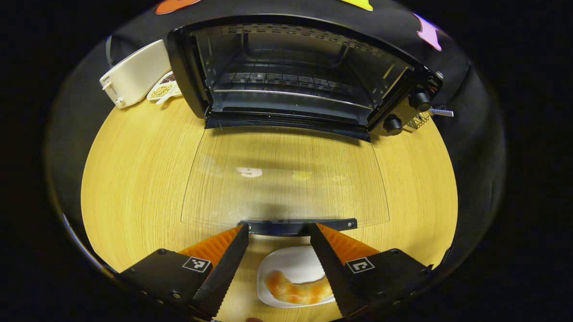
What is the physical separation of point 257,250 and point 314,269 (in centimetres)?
7.9

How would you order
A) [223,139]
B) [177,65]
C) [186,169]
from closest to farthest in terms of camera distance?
[177,65] → [186,169] → [223,139]

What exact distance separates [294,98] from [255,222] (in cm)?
18.4

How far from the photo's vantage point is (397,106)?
160 mm

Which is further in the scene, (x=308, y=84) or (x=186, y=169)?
(x=308, y=84)

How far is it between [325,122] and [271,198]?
5.81 inches

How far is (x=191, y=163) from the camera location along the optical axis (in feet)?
0.63

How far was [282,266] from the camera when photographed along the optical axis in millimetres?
143

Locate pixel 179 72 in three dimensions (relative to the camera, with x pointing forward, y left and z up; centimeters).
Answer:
(11.3, 11.9, 11.5)

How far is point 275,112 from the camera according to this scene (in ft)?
0.69

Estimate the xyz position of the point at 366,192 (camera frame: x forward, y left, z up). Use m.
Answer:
(0.207, -0.123, -0.054)

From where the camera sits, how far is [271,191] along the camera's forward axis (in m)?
0.19

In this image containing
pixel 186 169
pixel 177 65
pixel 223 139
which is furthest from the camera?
pixel 223 139

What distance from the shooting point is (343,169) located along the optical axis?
0.22 meters

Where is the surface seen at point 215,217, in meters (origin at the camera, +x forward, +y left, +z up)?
(0.166, 0.089, -0.081)

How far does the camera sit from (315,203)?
0.19 meters

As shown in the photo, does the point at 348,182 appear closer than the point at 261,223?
No

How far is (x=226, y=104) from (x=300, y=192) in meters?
0.18

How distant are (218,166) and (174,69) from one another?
158mm

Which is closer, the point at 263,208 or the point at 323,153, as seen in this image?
the point at 263,208

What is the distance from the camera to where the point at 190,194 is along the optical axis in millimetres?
173

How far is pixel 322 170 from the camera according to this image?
0.702 ft

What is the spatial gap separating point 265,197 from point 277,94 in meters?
0.16
